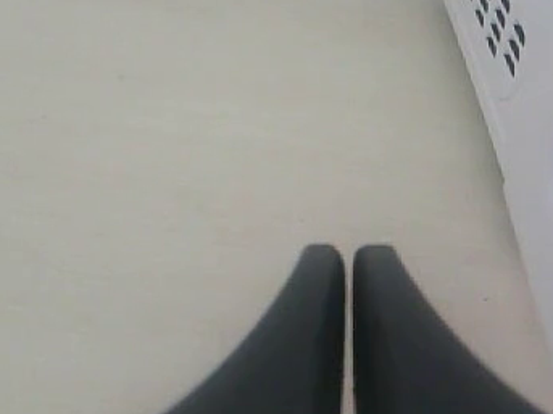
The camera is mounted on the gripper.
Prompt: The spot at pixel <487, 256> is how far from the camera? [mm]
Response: 411

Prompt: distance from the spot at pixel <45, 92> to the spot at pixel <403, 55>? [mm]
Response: 250

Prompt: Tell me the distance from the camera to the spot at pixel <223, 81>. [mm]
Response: 518

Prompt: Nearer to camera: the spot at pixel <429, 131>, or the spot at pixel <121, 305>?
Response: spot at pixel <121, 305>

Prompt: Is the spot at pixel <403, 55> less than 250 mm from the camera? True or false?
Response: false

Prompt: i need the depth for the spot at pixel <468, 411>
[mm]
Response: 70

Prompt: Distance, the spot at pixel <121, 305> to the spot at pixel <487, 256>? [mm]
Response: 184

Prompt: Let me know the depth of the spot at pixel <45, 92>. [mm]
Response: 486

